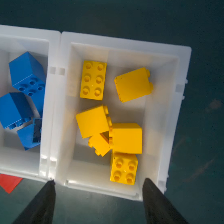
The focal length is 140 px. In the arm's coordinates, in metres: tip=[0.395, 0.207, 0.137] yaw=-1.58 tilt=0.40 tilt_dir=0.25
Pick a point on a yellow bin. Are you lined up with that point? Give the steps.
Yellow bin: at (182, 60)
Going straight down, the gripper lands at: (101, 142)
Error right in the image ~ 0.076 m
Error up in the image ~ 0.091 m
Image right, in the arm's axes = (cos(yaw), sin(yaw)) = (cos(-1.58), sin(-1.58)) = (-0.009, -1.000)
Image up, in the arm's axes = (-sin(yaw), cos(yaw)) = (1.000, -0.009)
Move = error right * image right + error up * image up = 0.076 * (-0.009, -1.000) + 0.091 * (1.000, -0.009) = (0.090, -0.077) m
Target = tip + move = (0.395, 0.207) + (0.090, -0.077) = (0.485, 0.130) m
Length of the move = sqrt(0.090**2 + (-0.077)**2) = 0.118 m
Lined up (within 0.02 m)? 0.118 >= 0.02, so no
